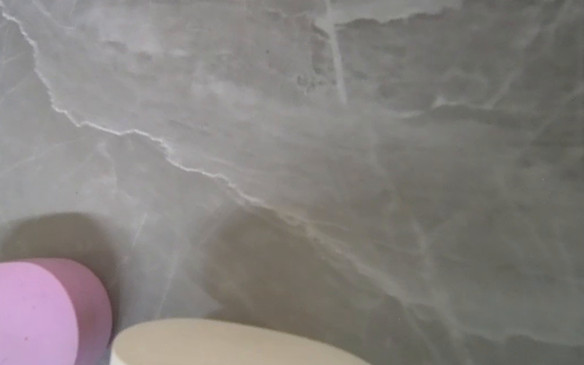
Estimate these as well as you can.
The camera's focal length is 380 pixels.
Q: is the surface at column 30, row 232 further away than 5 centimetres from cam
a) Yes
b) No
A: a)
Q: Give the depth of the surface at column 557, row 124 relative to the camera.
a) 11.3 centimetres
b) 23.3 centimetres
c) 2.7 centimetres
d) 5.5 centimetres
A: a)
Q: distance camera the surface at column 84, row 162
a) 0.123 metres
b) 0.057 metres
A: a)
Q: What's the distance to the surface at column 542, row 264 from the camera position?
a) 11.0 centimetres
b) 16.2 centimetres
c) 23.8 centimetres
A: a)
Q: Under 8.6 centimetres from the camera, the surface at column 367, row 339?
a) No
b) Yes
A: a)
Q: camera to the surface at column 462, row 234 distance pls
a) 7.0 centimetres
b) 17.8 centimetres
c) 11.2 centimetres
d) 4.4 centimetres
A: c)
